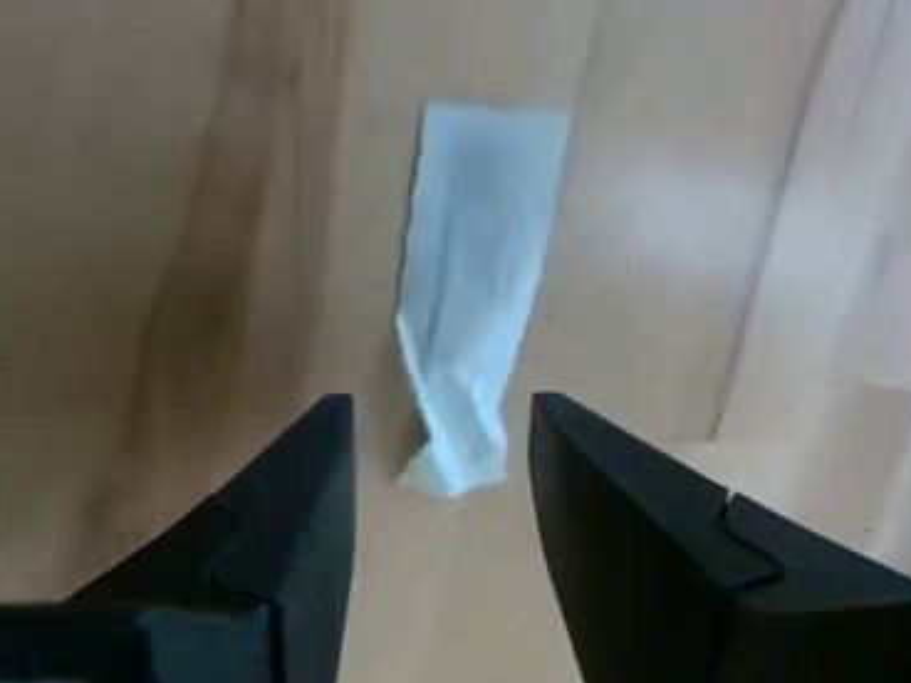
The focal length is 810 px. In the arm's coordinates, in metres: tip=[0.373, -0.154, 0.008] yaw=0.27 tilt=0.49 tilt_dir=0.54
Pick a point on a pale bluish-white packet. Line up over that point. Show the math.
Pale bluish-white packet: pixel (474, 283)
Where the gripper would land: (410, 405)
Offset right in the picture ≈ 0.010 m
Offset up in the picture ≈ 0.018 m
Picture right, in the arm's axes = (cos(yaw), sin(yaw)) = (cos(0.27), sin(0.27)) = (0.964, 0.267)
Picture up, in the arm's axes = (-sin(yaw), cos(yaw)) = (-0.267, 0.964)
Move = offset right × picture right + offset up × picture up = 0.010 × (0.964, 0.267) + 0.018 × (-0.267, 0.964) = (0.005, 0.020) m
New position = tip + move = (0.373, -0.154) + (0.005, 0.020) = (0.378, -0.134) m
Distance to move = √(0.005² + 0.020²) = 0.021 m
Lined up to begin with (within 0.02 m)? 0.021 ≥ 0.02, so no
